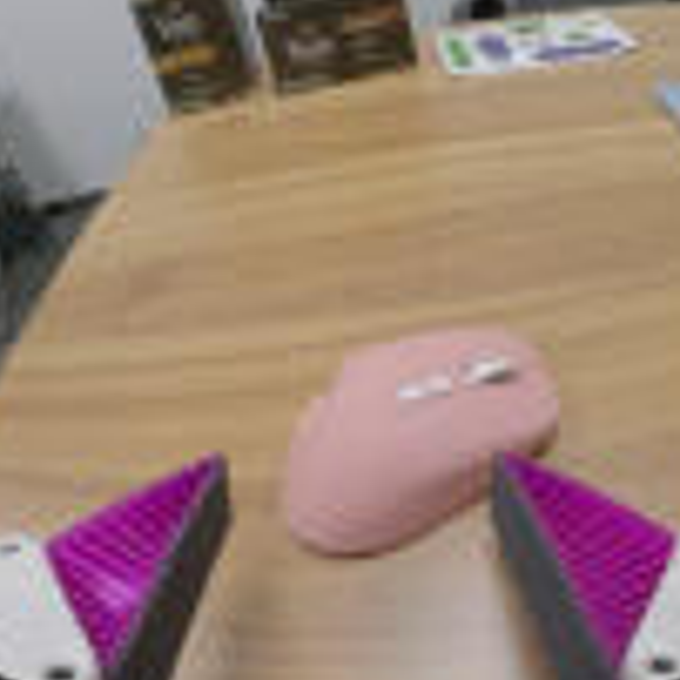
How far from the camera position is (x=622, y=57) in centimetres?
47.7

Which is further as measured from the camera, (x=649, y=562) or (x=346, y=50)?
(x=346, y=50)

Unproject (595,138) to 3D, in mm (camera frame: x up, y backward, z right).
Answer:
(144, -390, 192)

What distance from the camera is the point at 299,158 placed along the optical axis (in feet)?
1.535

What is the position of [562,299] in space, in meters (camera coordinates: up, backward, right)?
(0.018, -0.294, 0.116)

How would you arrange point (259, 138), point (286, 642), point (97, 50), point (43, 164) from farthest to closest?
point (43, 164), point (97, 50), point (259, 138), point (286, 642)

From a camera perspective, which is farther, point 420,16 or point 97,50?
point 97,50

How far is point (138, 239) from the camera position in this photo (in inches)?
17.29

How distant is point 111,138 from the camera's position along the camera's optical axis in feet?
6.496

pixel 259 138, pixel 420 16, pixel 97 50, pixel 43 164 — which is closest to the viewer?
pixel 259 138

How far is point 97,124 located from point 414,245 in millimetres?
1975

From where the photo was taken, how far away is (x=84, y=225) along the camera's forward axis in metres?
2.093

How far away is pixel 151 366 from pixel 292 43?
369mm

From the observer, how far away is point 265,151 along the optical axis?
0.493 metres

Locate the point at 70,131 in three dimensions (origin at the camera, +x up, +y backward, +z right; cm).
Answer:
(75.2, -196.4, -102.9)

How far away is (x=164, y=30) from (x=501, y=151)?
0.377 m

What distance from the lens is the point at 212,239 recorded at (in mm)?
415

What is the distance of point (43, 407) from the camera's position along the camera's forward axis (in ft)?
1.085

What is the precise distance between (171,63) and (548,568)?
1.997 feet

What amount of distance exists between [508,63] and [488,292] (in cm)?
31.8

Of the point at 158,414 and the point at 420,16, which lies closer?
the point at 158,414

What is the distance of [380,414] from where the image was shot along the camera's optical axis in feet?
0.743

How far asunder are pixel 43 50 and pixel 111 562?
2188 millimetres
